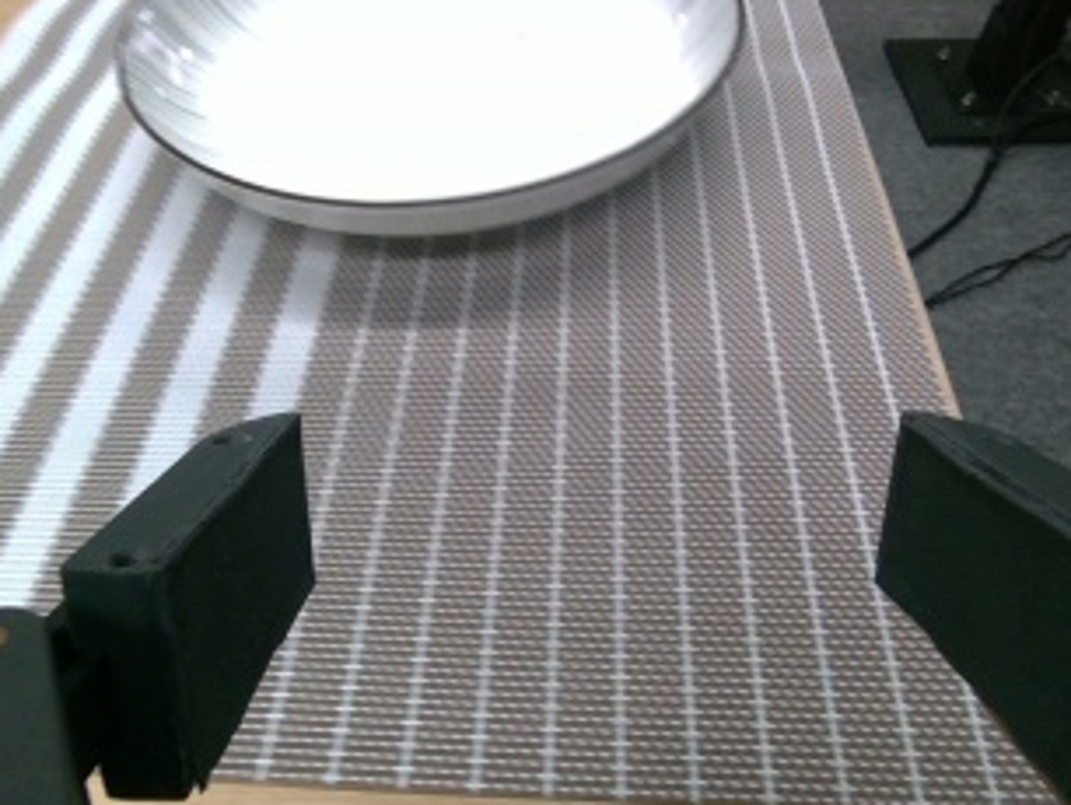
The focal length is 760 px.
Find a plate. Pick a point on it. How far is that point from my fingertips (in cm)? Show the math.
Where the fingertips would meet: at (594, 453), depth ≈ 11.2 cm
Plate: at (432, 96), depth ≈ 24.3 cm
Forward = object depth - fingertip depth = 24.3 - 11.2 = 13.1 cm
Right of the fingertips ≈ -4.1 cm
Down from the fingertips ≈ -10.7 cm
Straight-line distance = sqrt(forward^2 + right^2 + down^2) = sqrt(13.1^2 + (-4.1)^2 + (-10.7)^2) = 17.4 cm
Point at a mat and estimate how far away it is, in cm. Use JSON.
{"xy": [582, 425], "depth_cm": 17.6}
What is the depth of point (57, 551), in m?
0.163
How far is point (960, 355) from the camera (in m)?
1.006
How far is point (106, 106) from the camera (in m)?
0.257
